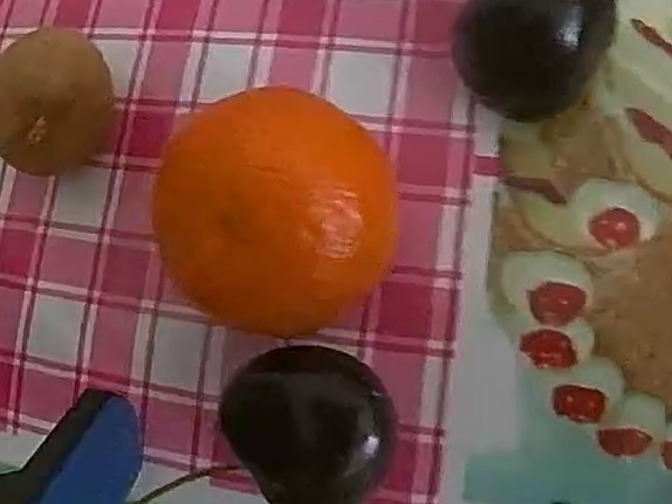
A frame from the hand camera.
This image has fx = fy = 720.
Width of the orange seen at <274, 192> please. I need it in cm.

3.5

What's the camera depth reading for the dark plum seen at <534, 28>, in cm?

10.4

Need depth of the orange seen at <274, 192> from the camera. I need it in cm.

9.3

